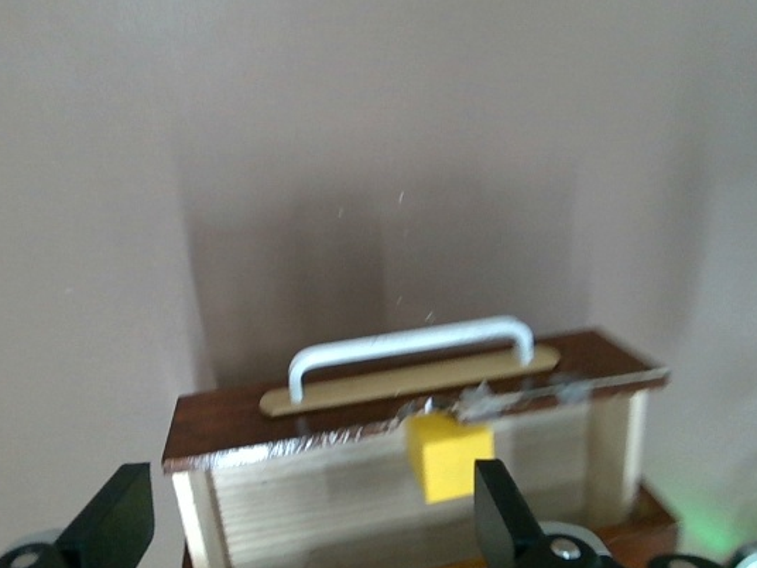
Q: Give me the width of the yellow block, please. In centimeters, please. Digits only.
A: 5.4
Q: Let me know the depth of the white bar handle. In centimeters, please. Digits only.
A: 35.9
